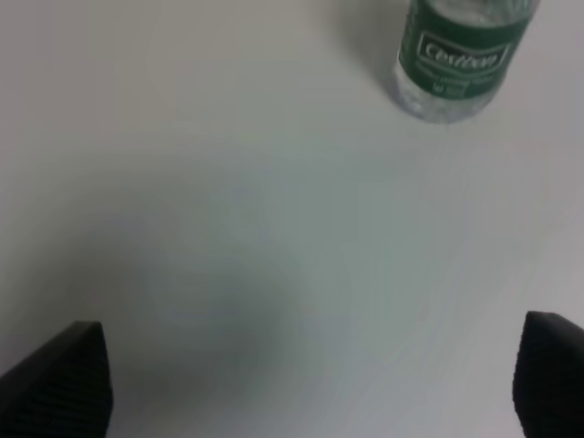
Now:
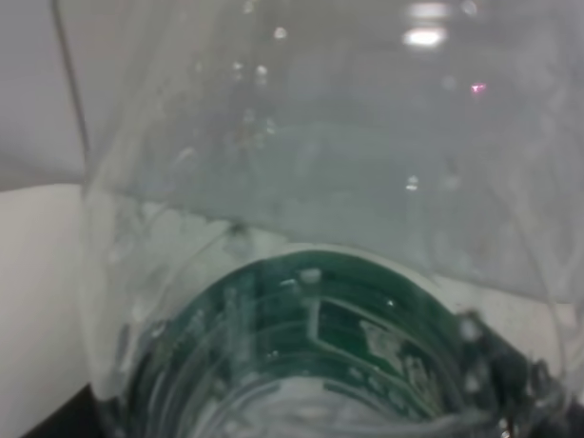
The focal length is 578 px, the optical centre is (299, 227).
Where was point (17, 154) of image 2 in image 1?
out of view
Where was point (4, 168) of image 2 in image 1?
out of view
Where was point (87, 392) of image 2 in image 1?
on the gripper
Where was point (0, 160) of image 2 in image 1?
out of view
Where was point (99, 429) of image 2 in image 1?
on the gripper
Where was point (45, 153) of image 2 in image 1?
out of view
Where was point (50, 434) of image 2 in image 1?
on the gripper
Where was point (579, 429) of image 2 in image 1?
on the gripper
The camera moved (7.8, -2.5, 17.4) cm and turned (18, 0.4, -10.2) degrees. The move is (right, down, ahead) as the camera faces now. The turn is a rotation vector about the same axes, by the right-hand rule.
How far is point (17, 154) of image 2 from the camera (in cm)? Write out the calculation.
Match in image 1: out of view, so can't triangulate
Estimated depth ≈ 25.3 cm
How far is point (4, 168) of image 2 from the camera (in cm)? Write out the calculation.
Match in image 1: out of view, so can't triangulate
Estimated depth ≈ 25.3 cm
